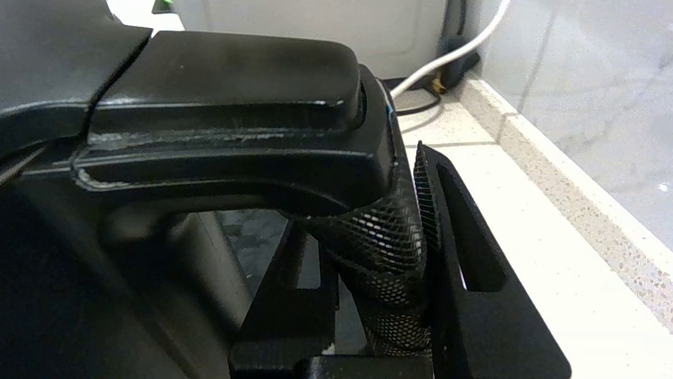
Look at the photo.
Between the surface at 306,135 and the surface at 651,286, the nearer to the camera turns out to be the surface at 306,135.
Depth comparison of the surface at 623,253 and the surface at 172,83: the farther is the surface at 623,253.
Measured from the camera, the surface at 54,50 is 3 inches away.
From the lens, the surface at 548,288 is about 14 inches away.
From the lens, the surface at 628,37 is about 13 inches away.
